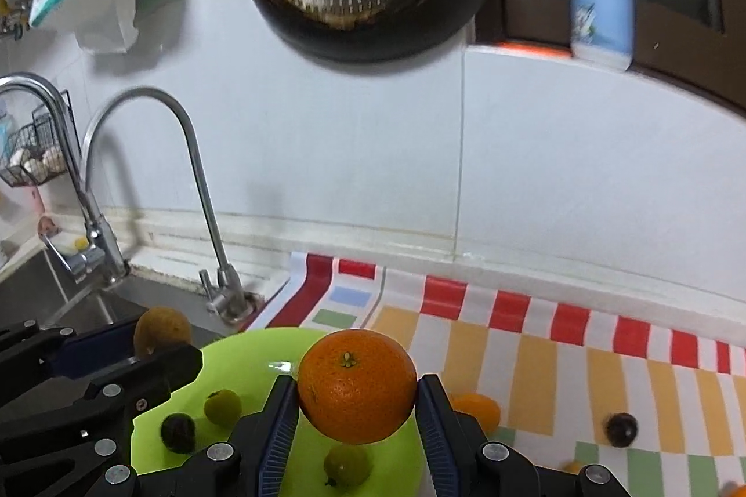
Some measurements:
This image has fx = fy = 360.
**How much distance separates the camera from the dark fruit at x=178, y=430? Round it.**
9in

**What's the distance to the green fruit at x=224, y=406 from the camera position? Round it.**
9in

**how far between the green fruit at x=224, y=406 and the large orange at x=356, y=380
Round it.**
7in

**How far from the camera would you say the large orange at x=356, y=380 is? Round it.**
4in

